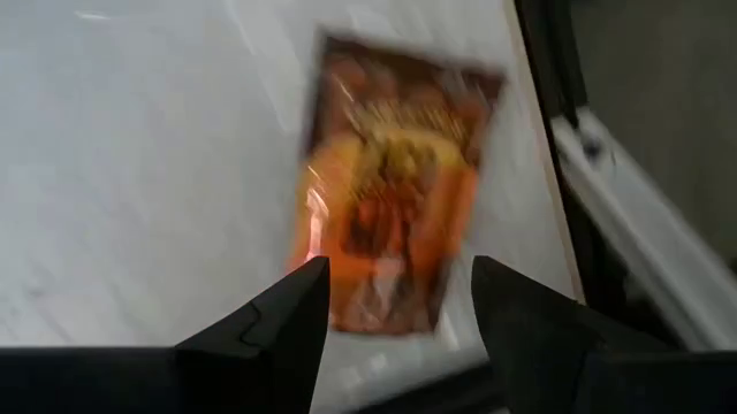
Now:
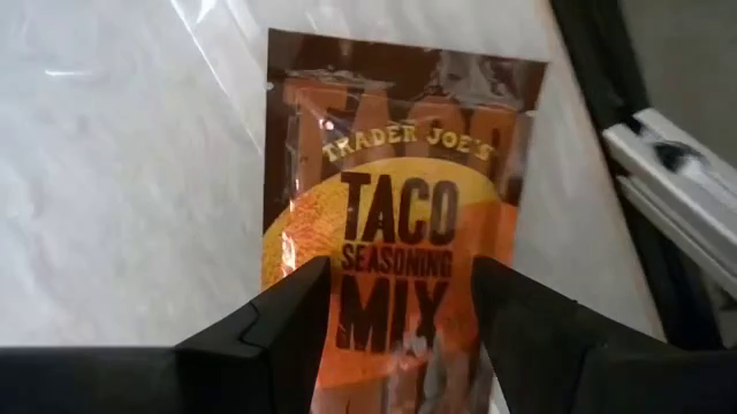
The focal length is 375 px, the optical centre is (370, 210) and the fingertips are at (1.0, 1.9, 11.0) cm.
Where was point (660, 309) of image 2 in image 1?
[582, 275]
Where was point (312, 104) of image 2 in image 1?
[341, 78]
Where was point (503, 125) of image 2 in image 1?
[474, 114]
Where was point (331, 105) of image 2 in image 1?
[354, 81]
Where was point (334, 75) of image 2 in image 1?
[360, 60]
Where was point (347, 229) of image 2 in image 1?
[357, 171]
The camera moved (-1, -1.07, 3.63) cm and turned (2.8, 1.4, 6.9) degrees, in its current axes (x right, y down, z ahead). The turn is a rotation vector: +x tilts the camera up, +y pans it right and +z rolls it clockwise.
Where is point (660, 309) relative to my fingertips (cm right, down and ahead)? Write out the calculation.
Match in image 1: (582, 275)
Lens distortion: small
Without the rotation = (582, 275) rotated by (-2.8, -1.4, -6.9) degrees = (579, 268)
Shift in x = 579 - 660 = -81 px
Pixels from centre = 579 - 370 = 209 px
Depth = (focal length × move right - pixels from centre × move ahead) / shift = (375 × (-1) - 209 × 3.63) / (-81) = (-375 - 758.67) / (-81) = -1133.67 / (-81) = 14.0 cm
Right of the camera ≈ 11.0 cm
Down from the camera ≈ 3.8 cm
From the fingertips = (right, down, depth) - fingertips = (11.0, 3.8, 14.0) - (1.0, 1.9, 11.0) = (10.0, 1.9, 3.0) cm
Between the fingers? no
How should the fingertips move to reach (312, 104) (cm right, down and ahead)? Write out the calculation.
Match in image 1: (341, 78)
Lens distortion: small
Without the rotation = (341, 78) rotated by (-2.8, -1.4, -6.9) degrees = (318, 103)
Shift in x = 318 - 312 = 6 px, too small to triangulate
Estimated depth ≈ 10.3 cm
Right of the camera = (x - centre x) × depth / focal length = (312 - 370) × 10.3 / 375 = -1.6 cm
Down from the camera = (y - centre y) × depth / focal length = (104 - 210) × 10.3 / 375 = -2.9 cm
From the fingertips = (right, down, depth) - fingertips = (-1.6, -2.9, 10.3) - (1.0, 1.9, 11.0) = (-2.6, -4.8, -0.7) cm
Between the fingers? no
